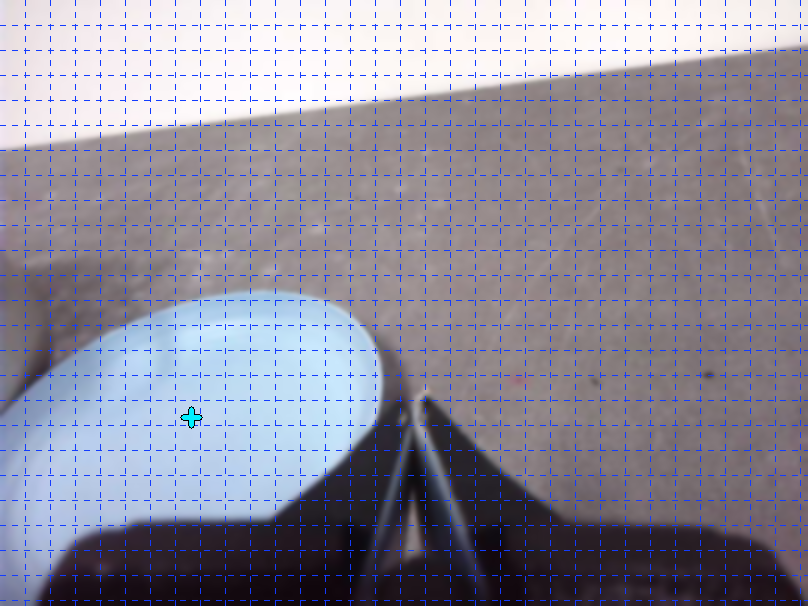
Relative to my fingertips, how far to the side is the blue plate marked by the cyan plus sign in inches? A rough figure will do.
5 in left
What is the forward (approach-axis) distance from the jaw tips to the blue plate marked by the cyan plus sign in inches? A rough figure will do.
6 in
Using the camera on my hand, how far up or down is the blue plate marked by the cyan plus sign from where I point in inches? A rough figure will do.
4 in down
